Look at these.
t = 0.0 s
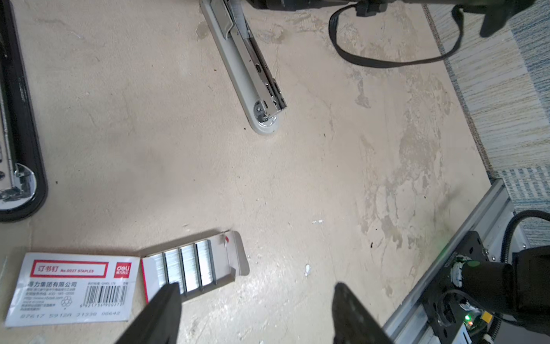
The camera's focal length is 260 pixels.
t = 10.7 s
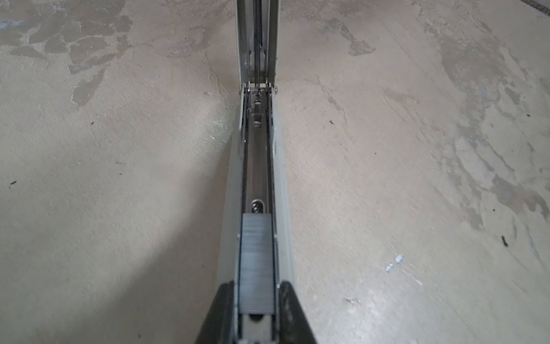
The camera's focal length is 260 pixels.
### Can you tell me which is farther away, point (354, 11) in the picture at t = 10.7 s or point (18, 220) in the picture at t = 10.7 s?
point (354, 11) in the picture at t = 10.7 s

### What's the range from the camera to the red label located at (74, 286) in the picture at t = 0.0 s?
approximately 17.0 cm

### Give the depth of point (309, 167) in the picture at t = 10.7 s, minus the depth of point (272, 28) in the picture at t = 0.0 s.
-12.4 cm

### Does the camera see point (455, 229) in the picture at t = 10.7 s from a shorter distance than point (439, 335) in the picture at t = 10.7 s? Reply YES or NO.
NO

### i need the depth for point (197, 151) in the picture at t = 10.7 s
approximately 17.3 cm

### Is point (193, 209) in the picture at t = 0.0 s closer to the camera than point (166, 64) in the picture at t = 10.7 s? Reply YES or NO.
NO

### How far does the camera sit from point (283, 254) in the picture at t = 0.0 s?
approximately 27.7 cm

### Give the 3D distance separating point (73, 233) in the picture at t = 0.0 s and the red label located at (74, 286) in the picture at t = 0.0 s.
approximately 3.4 cm

